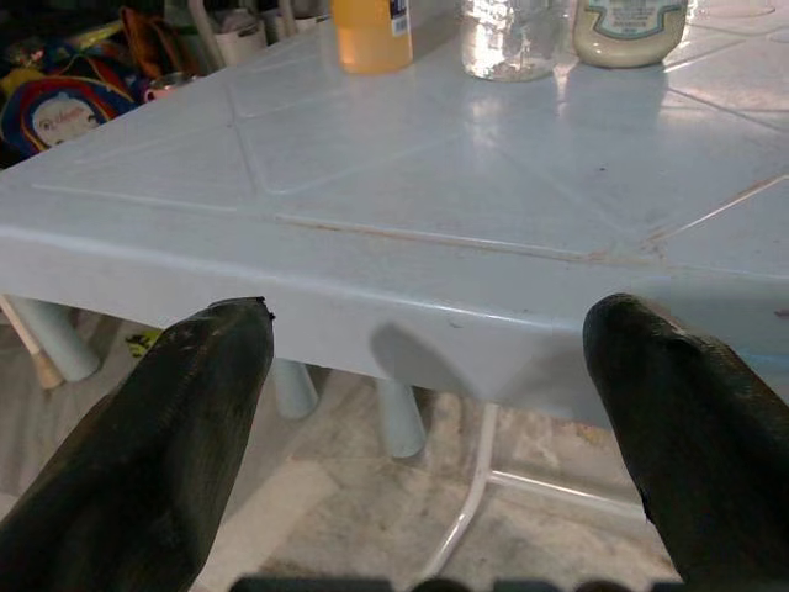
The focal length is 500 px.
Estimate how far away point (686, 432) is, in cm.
7.1
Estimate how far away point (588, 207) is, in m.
0.187
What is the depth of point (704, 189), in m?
0.188
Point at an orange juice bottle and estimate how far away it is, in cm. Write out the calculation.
Location: (374, 27)
Endpoints: (338, 39), (409, 30)
Size in the image = √((409 - 338)² + (39 - 30)²) = 72 px
Actual size ≈ 5.0 cm
Distance = focal length × actual size / size in the image = 500 × 5.0 / 72 = 34.7 cm
